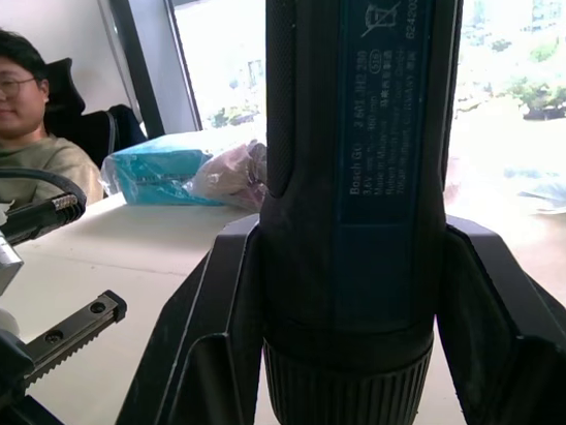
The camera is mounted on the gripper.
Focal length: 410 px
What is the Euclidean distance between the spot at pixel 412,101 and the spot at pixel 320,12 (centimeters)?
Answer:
about 2.0 cm
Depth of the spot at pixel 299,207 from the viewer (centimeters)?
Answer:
about 7.1 cm
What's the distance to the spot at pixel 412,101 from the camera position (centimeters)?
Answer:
about 6.4 cm
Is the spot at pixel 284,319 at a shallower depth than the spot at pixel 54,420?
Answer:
yep
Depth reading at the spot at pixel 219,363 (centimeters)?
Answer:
about 6.1 cm
